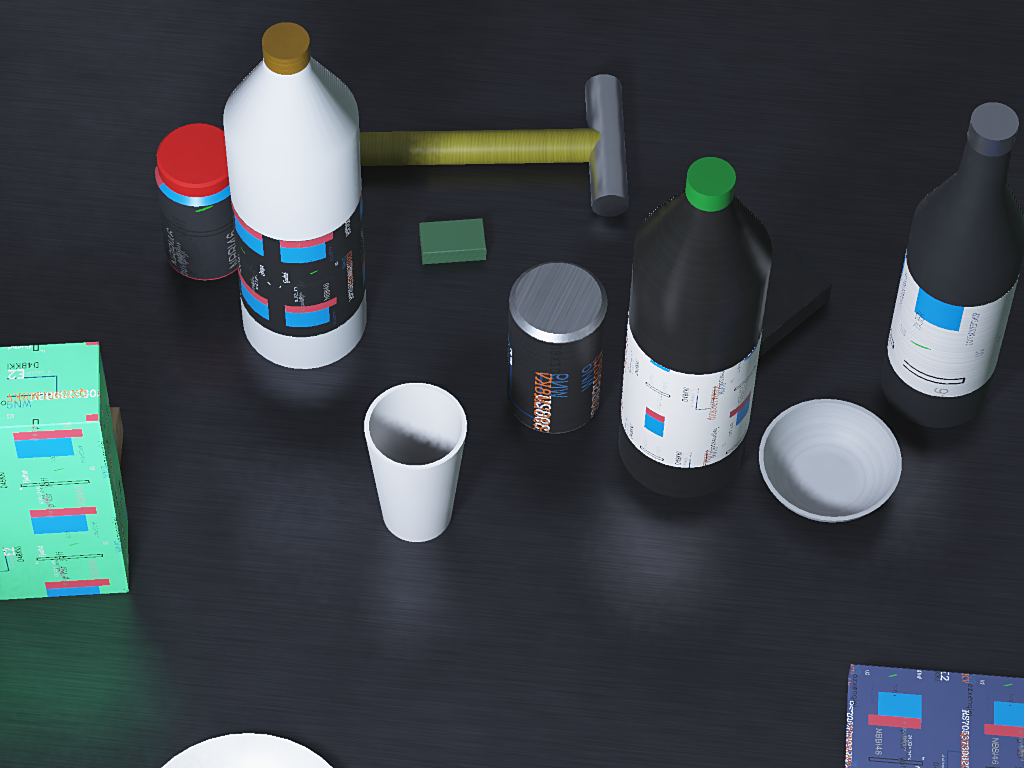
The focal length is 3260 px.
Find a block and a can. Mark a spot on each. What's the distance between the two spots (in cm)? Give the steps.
Block: pixel (452, 241), depth ≈ 233.5 cm
Can: pixel (556, 346), depth ≈ 216.9 cm
Gap in the image plane ≈ 10.6 cm
Depth gap = 233.5 − 216.9 = 16.6 cm
Total distance = √(gap in the image plane² + depth gap²) = √(10.6² + 16.6²) = 19.7 cm
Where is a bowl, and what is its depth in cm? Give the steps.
Location: (830, 460)
Edge pixels: (759, 460), (901, 460)
Size in pixels = 901 − 759 = 142 px
Actual size ≈ 9.7 cm
Depth = focal length × actual size ÷ size in pixels = 3260 × 9.7 ÷ 142 = 222.7 cm
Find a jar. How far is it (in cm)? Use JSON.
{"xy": [196, 202], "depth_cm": 224.8}
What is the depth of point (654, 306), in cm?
206.5
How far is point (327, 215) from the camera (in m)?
2.148
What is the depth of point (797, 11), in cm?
247.4
